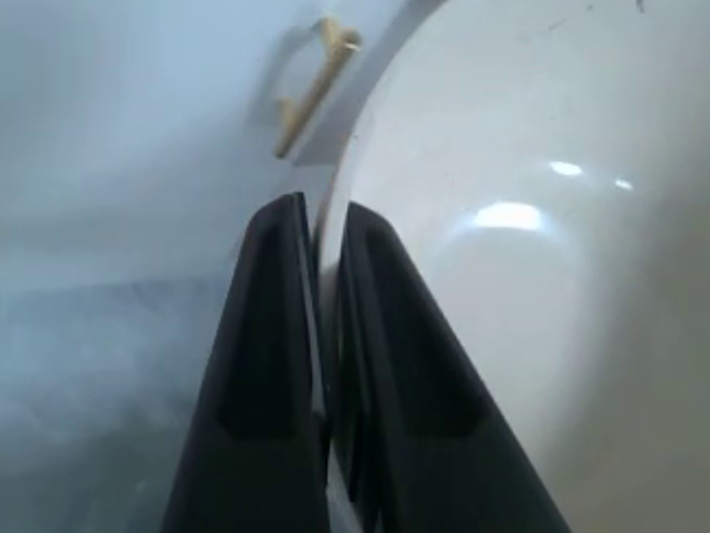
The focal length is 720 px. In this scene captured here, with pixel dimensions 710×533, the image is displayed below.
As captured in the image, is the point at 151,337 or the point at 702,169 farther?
the point at 151,337

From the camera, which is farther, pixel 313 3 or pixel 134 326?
pixel 134 326

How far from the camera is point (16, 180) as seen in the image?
517 millimetres

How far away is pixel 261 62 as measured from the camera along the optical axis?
41.3cm

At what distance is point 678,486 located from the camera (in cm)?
18.3

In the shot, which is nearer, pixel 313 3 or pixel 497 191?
pixel 497 191

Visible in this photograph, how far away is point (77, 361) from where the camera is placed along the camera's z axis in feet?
3.003

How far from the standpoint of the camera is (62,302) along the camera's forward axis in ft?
3.017

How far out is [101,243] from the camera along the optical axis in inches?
28.91

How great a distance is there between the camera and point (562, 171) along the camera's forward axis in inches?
7.39

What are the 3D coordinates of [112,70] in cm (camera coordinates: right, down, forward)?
(-13.8, -11.1, 38.7)

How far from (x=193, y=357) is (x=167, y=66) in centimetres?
64.5

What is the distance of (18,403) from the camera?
878 mm

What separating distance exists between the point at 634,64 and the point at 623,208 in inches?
1.54

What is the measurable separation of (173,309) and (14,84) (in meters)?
0.623

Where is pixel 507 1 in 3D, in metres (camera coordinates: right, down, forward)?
(0.029, -0.052, 0.141)

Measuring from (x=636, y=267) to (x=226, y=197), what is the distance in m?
0.511
